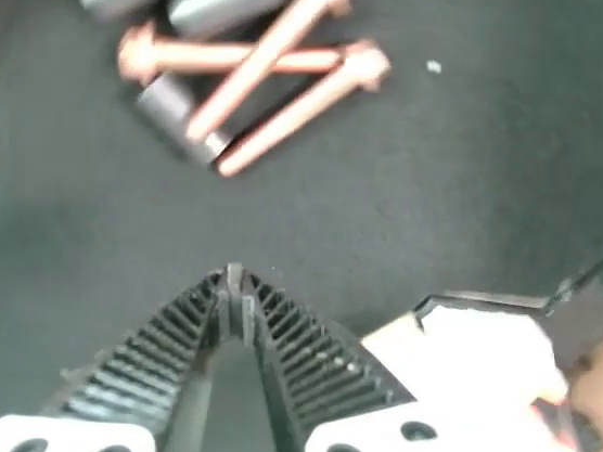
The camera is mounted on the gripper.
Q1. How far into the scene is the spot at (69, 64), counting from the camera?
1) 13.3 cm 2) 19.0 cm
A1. 2

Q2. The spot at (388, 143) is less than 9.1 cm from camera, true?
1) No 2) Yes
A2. 1

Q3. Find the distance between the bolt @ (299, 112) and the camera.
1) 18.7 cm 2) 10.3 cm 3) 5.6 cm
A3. 1

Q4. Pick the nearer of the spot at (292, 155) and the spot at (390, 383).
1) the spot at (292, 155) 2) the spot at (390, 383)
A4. 2

